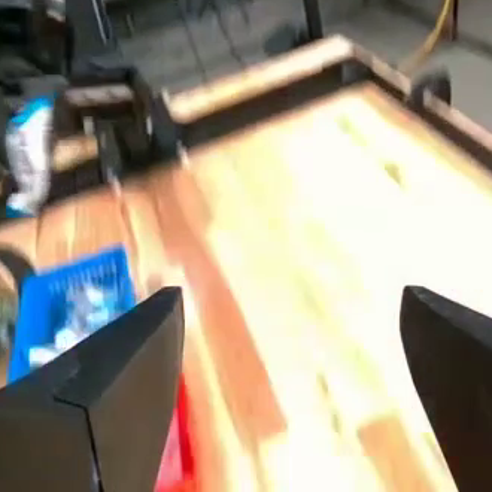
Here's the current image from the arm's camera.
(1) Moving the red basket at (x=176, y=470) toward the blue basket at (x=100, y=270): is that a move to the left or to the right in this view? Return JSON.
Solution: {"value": "left"}
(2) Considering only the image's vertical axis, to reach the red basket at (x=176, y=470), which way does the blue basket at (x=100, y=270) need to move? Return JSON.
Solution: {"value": "down"}
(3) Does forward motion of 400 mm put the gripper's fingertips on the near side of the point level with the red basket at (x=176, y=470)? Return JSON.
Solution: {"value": false}
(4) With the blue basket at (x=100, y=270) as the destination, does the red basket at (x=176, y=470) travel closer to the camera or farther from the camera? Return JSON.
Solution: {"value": "farther"}
